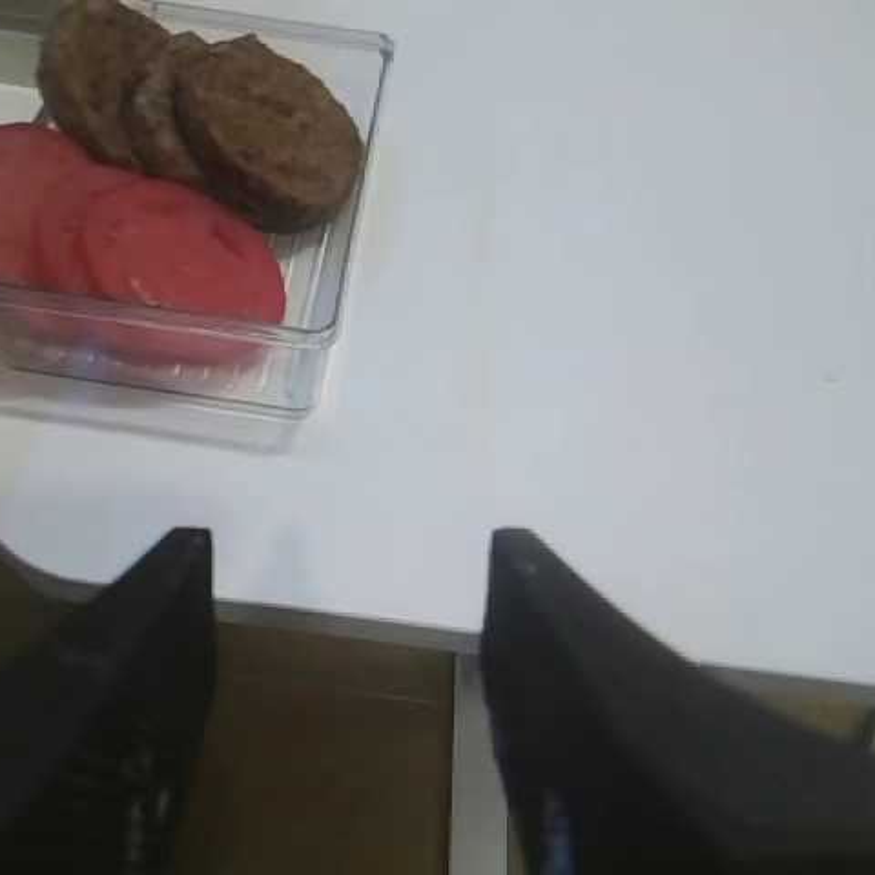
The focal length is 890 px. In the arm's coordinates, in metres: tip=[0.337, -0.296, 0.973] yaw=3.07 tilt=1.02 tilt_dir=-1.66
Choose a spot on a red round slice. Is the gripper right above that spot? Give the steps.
Red round slice: at (161, 245)
Spot straight below the gripper: below the picture
Error right in the picture ~ -0.067 m
Error up in the picture ~ 0.208 m
Picture right, in the arm's axes = (cos(yaw), sin(yaw)) = (cos(3.07), sin(3.07)) = (-0.997, 0.072)
Picture up, in the arm's axes = (-sin(yaw), cos(yaw)) = (-0.072, -0.997)
Move = error right * picture right + error up * picture up = -0.067 * (-0.997, 0.072) + 0.208 * (-0.072, -0.997) = (0.052, -0.212) m
Target = tip + move = (0.337, -0.296) + (0.052, -0.212) = (0.389, -0.508) m
Distance to move = sqrt(0.052**2 + (-0.212)**2) = 0.218 m
Lined up (within 0.02 m)? 0.218 >= 0.02, so no
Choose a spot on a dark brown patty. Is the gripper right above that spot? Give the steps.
Dark brown patty: at (274, 141)
Spot straight below the gripper: below the picture
Error right in the picture ~ -0.029 m
Error up in the picture ~ 0.272 m
Picture right, in the arm's axes = (cos(yaw), sin(yaw)) = (cos(3.07), sin(3.07)) = (-0.997, 0.072)
Picture up, in the arm's axes = (-sin(yaw), cos(yaw)) = (-0.072, -0.997)
Move = error right * picture right + error up * picture up = -0.029 * (-0.997, 0.072) + 0.272 * (-0.072, -0.997) = (0.009, -0.273) m
Target = tip + move = (0.337, -0.296) + (0.009, -0.273) = (0.346, -0.569) m
Distance to move = sqrt(0.009**2 + (-0.273)**2) = 0.273 m
Lined up (within 0.02 m)? 0.273 >= 0.02, so no
